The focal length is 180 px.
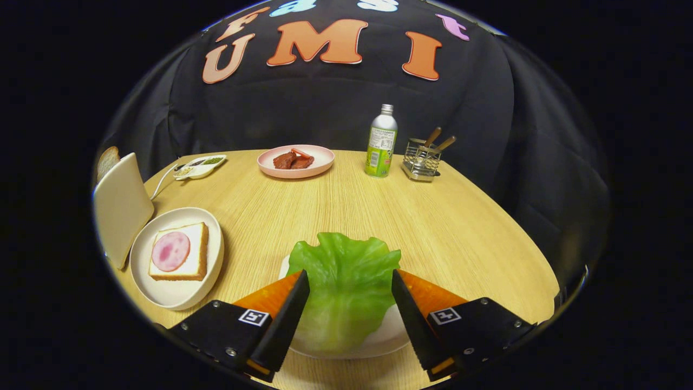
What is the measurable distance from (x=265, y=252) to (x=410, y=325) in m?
0.19

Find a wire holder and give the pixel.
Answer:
(422, 158)

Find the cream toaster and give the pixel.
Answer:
[122,208]

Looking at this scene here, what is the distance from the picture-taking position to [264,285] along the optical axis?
0.16 meters

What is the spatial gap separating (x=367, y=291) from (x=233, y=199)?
31.2 cm

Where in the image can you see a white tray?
[384, 338]

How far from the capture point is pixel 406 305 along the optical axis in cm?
9.6

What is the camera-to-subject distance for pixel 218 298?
0.415 feet

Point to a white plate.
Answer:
(178,295)

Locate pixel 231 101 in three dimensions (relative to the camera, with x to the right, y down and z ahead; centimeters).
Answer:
(-52.6, -50.6, 51.5)

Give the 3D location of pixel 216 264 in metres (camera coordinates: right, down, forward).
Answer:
(-0.150, 0.080, 0.144)

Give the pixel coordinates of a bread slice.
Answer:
(197, 255)

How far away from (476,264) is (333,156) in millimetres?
432

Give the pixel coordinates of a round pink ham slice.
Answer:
[170, 251]

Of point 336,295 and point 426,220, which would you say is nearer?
point 336,295

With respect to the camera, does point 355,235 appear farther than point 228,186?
No

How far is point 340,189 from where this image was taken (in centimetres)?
36.7

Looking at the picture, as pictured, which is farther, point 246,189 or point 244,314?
point 246,189

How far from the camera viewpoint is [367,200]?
1.107ft

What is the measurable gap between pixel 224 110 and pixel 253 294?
873 mm

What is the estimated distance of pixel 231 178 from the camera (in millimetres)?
379

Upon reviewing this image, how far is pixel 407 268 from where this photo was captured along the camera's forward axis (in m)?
0.20

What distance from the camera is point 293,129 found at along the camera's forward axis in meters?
0.62
